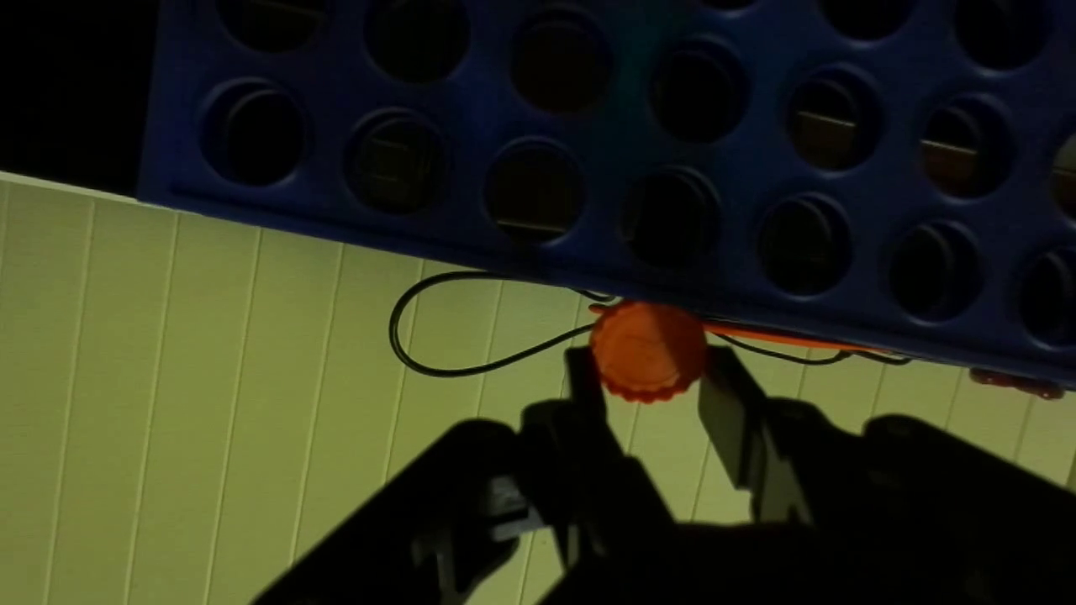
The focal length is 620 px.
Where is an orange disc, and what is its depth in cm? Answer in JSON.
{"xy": [647, 349], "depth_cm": 15.4}
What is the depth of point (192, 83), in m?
0.143
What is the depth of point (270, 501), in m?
0.672
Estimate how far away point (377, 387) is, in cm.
65.4
